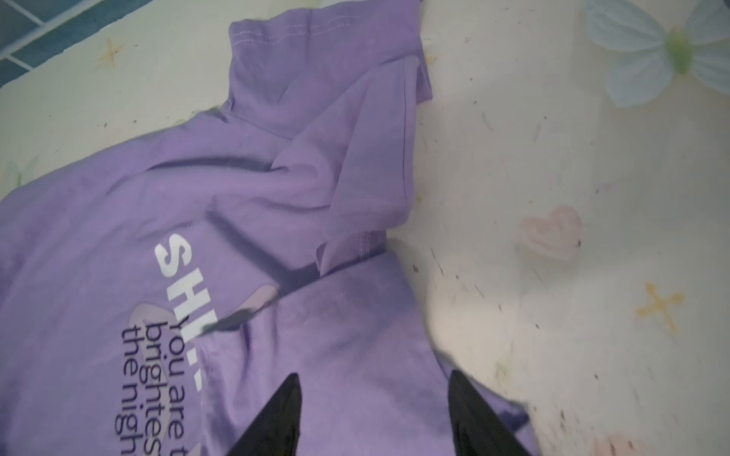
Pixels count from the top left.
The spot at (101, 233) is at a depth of 9 in.
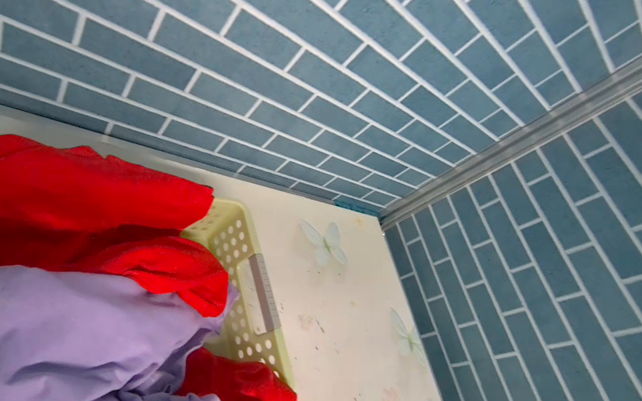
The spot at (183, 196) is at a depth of 13 in.
